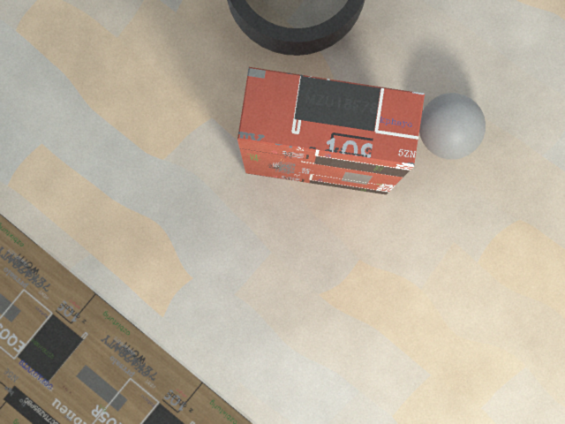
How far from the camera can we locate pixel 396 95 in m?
0.736

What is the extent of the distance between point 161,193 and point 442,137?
0.613ft

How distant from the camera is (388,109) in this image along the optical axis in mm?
736

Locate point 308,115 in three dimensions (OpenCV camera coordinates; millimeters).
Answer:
(14, -50, 735)

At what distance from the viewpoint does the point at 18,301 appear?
1.724 m

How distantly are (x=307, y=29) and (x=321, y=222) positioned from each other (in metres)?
0.128

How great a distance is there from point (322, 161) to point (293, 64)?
16.9cm

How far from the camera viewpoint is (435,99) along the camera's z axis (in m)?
0.900

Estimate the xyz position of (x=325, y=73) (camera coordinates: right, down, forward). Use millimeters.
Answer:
(28, -91, 930)

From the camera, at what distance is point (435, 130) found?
89.0cm

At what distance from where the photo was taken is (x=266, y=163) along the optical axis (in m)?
0.841

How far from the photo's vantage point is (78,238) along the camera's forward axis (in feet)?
3.028

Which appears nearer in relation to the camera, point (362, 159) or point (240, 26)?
point (362, 159)

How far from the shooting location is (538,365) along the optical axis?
0.918m

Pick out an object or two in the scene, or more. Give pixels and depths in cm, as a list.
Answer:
- ball (452,125): 88.6 cm

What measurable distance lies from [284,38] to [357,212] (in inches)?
4.96

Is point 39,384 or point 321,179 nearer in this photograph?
point 321,179

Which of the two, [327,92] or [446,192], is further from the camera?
[446,192]
